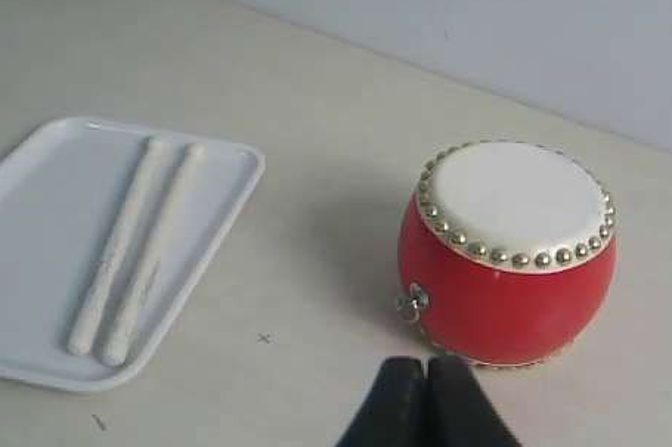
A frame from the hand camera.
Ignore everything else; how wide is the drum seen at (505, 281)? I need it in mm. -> 131 millimetres
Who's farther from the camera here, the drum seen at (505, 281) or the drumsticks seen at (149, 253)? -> the drumsticks
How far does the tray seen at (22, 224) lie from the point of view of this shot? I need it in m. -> 0.529 metres
